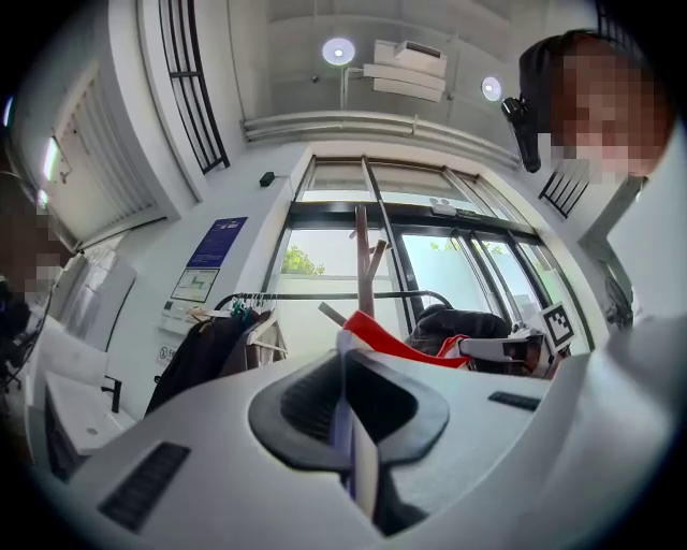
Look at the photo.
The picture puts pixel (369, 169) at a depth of 2.23 m.
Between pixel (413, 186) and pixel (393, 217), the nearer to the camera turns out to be pixel (393, 217).
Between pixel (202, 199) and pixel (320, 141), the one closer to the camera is pixel (202, 199).
